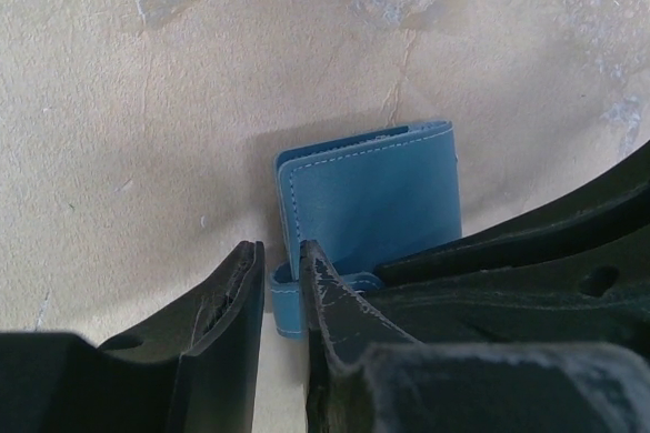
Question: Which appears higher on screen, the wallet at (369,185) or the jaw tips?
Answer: the wallet at (369,185)

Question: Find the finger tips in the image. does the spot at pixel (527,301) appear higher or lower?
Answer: lower

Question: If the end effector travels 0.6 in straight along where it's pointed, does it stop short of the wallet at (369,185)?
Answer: yes

